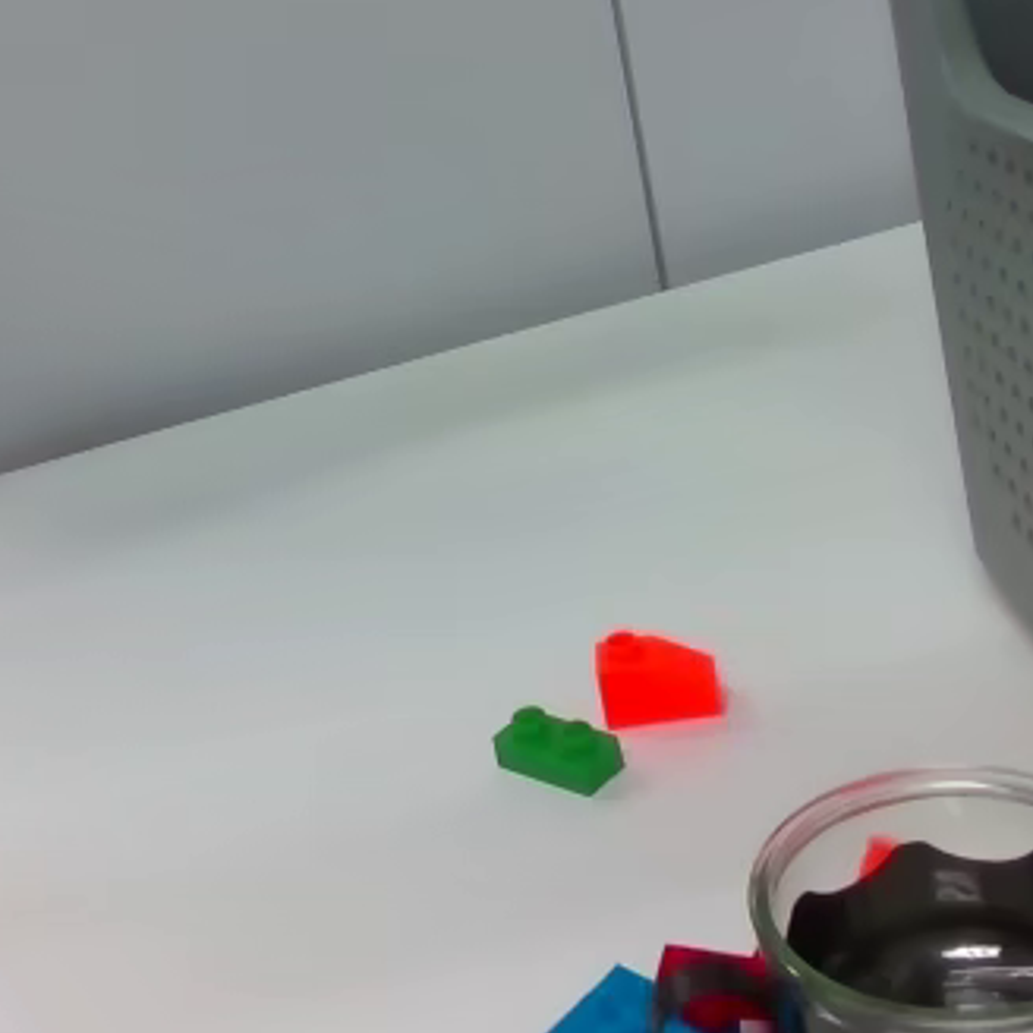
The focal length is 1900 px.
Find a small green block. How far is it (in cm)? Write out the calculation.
Position in the image: (552, 751)
Opposite edges: (503, 733), (617, 768)
Span in pixels = √((617 − 503)² + (768 − 733)²) = 119 px
Actual span ≈ 3.3 cm
Depth = focal length × actual span / span in pixels = 1900 × 3.3 / 119 = 52.7 cm
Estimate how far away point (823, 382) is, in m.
0.711
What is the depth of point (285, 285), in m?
0.833
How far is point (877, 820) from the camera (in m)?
0.401
